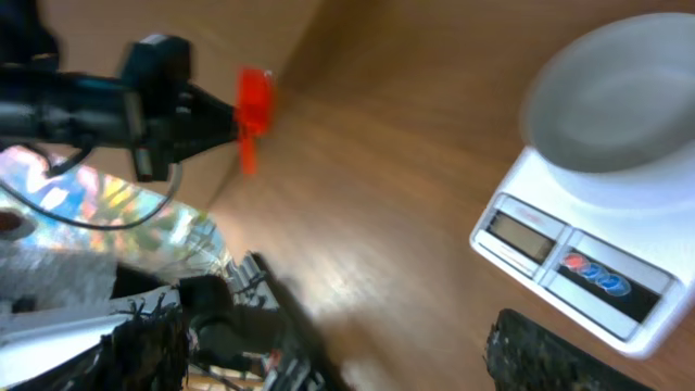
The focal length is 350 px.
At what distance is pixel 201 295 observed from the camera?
0.419 metres

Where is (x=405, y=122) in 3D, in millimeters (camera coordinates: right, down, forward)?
(88, -105, 508)

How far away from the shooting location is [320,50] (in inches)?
31.52

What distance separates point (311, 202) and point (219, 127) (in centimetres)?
32.2

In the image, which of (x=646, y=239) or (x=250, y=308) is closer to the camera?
(x=646, y=239)

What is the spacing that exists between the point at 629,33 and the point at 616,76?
36mm

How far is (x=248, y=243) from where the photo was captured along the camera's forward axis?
0.719m

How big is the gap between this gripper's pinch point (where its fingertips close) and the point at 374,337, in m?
0.345

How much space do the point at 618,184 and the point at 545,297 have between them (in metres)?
0.103

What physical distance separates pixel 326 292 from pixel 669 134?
40.2 cm

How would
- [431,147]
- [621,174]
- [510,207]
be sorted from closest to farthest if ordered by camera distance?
[621,174] → [510,207] → [431,147]

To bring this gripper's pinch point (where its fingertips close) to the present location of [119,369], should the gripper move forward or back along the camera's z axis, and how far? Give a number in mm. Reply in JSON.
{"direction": "back", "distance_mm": 28}

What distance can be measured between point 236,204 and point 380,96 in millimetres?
442

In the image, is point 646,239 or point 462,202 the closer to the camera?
point 646,239

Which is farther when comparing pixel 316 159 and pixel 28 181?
pixel 28 181

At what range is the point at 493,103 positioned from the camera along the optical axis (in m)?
0.410

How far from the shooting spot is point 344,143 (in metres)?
0.598

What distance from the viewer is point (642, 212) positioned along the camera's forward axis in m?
0.250

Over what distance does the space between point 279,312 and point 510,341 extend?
462mm

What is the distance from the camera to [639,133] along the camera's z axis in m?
0.256

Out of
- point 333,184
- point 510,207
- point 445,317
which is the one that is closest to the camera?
point 510,207

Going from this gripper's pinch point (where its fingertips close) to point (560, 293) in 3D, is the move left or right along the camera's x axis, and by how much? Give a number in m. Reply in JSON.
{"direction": "right", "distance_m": 0.172}

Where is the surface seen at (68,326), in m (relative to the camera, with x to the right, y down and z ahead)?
(-0.281, 0.134, 0.356)

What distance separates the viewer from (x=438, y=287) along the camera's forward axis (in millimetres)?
376

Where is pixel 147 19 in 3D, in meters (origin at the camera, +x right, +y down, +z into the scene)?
(-0.435, -0.388, 0.769)

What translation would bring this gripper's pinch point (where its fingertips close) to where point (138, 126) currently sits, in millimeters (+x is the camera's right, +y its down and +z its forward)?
(-158, -88, 174)

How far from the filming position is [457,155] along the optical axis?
16.57 inches
